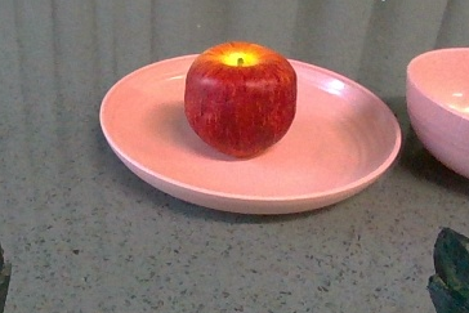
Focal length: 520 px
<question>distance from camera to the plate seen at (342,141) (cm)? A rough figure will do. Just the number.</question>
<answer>35</answer>
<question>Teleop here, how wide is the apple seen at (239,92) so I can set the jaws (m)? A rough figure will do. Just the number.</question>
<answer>0.07</answer>
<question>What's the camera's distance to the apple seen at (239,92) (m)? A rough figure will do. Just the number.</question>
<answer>0.30</answer>
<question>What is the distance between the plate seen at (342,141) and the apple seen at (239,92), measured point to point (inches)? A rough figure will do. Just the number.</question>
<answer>4</answer>
